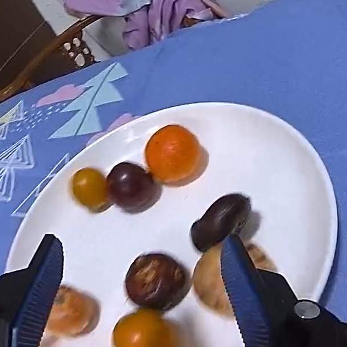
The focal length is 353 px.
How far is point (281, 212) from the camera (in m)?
0.229
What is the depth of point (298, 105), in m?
0.300
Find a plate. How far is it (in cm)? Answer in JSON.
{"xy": [284, 175], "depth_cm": 23.9}
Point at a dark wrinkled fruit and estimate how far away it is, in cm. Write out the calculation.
Pixel: (221, 221)
Edge pixels: (195, 248), (247, 197)
Apparent size = sqrt((247 - 195)^2 + (248 - 197)^2) = 73 px
Actual size ≈ 4.6 cm
Depth = focal length * actual size / apparent size = 353 * 4.6 / 73 = 22.2 cm
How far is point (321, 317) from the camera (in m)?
0.073
